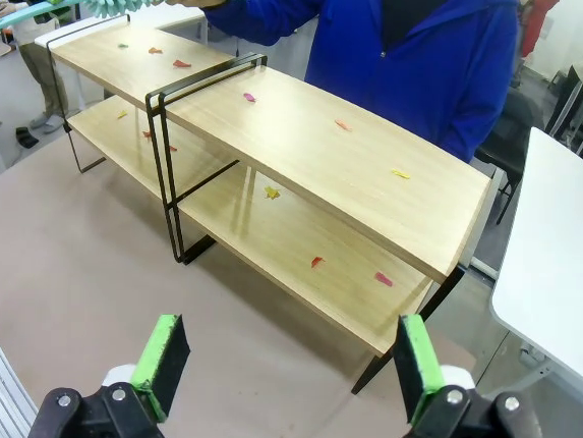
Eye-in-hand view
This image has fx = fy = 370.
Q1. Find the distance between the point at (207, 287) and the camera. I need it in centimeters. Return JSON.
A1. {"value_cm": 66.3}

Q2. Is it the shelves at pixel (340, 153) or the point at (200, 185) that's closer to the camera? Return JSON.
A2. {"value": "shelves at pixel (340, 153)"}

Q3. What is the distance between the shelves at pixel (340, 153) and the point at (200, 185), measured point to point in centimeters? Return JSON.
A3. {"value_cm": 29.1}

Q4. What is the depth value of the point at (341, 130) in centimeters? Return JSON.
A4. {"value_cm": 45.0}

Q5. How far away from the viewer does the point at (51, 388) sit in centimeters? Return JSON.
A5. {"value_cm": 47.9}

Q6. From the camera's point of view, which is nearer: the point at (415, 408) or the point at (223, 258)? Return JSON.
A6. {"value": "point at (415, 408)"}

